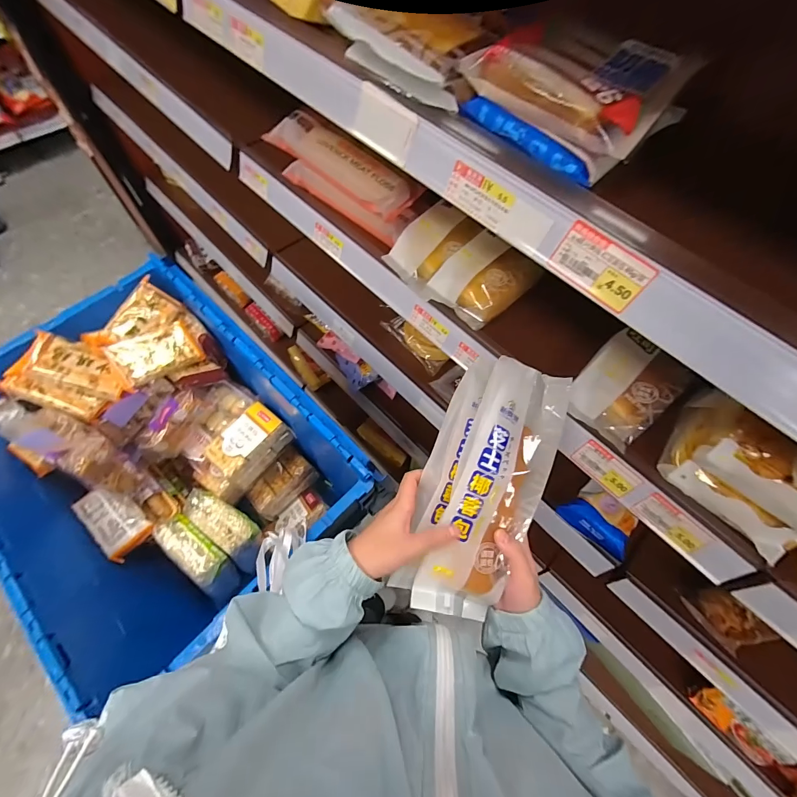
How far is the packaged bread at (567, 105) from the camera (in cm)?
26.8
